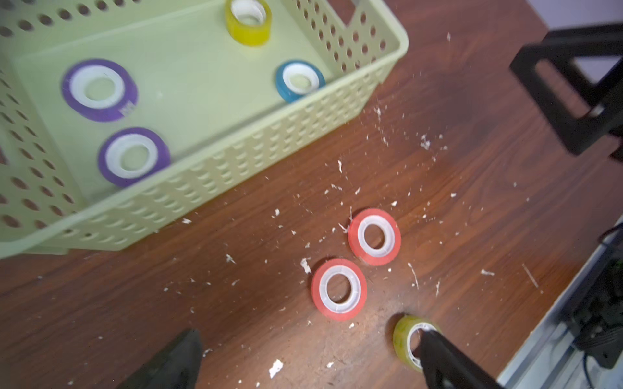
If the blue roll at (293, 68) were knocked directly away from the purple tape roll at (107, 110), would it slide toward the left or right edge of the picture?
Right
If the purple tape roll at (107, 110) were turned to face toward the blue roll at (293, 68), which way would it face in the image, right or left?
Right
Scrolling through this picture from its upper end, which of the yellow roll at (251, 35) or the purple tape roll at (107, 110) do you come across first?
The yellow roll
